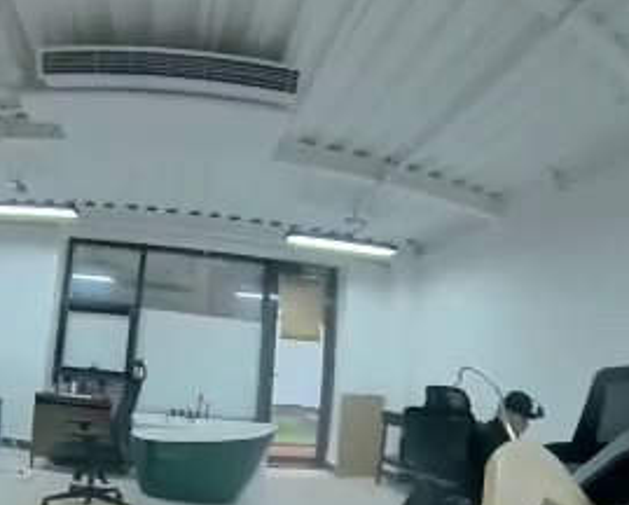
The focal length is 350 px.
<question>Which is closer to the camera if you compare point <365, 125> and point <412, 429>?
1. point <412, 429> 2. point <365, 125></question>
<answer>1. point <412, 429></answer>
<question>Which one is deeper in the image, point <29, 251> or point <143, 503>?
1. point <143, 503> 2. point <29, 251></question>
<answer>2. point <29, 251></answer>
<question>the camera and point <178, 256> more than 10 meters apart?
1. No 2. Yes</question>
<answer>1. No</answer>
<question>How far is point <209, 230> from me, looking through this camera?
1. 7.0 meters 2. 11.0 meters</question>
<answer>1. 7.0 meters</answer>
<question>What distance is point <199, 349> from the camera at?
1. 1.0 meters 2. 6.7 meters 3. 1.9 meters 4. 3.5 meters</question>
<answer>2. 6.7 meters</answer>
